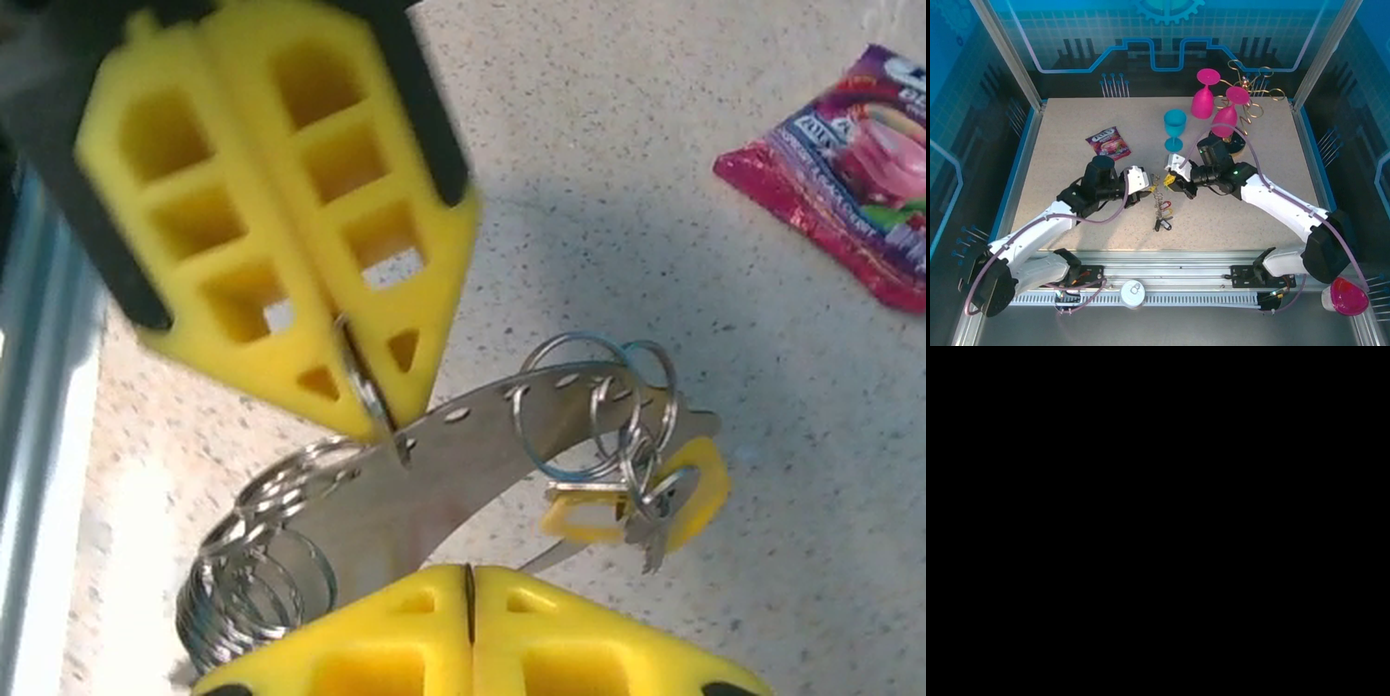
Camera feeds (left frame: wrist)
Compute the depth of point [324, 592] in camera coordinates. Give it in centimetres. approx. 12.0cm
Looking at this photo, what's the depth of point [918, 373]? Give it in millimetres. approx. 336mm
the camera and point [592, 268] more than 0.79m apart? no
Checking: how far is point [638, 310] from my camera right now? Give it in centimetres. approx. 35.1cm
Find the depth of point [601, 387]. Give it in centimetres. approx. 11.4cm
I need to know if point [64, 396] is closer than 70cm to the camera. yes
